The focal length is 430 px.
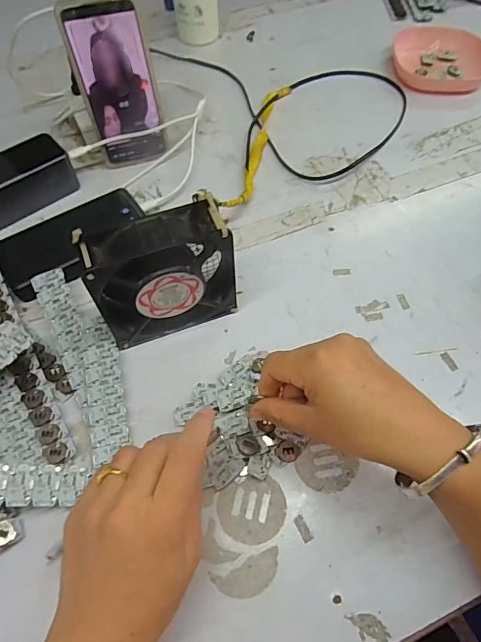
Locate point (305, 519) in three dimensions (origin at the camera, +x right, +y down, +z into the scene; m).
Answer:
(0.051, 0.158, 0.334)

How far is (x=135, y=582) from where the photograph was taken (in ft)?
0.754

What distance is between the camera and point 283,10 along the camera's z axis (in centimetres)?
75.1

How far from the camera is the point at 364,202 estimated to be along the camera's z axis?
20.44 inches

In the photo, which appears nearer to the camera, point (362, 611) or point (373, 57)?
point (362, 611)

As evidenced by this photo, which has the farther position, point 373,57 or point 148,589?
point 373,57

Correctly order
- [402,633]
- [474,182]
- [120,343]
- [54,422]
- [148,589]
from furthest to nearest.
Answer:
1. [474,182]
2. [120,343]
3. [54,422]
4. [402,633]
5. [148,589]

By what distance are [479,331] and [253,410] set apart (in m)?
0.253

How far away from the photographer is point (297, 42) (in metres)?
0.702

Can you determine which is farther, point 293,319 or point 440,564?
point 293,319

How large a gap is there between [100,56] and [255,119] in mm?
208

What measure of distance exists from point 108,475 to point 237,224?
1.056 ft

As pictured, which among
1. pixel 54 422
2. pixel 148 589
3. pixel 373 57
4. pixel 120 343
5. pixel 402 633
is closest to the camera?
pixel 148 589

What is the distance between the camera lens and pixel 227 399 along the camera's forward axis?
1.214 feet

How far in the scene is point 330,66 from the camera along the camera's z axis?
669 mm

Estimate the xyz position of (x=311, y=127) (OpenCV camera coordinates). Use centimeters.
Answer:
(9.7, -26.3, 59.3)

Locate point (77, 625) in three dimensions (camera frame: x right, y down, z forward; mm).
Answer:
(-89, 166, 232)

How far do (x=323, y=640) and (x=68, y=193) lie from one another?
515 mm

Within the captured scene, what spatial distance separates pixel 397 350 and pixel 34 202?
43.5 cm

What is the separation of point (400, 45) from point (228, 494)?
28.37 inches

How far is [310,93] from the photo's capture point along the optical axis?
629mm

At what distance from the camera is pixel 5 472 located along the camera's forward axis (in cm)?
32.8

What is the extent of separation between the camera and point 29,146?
50.7 cm
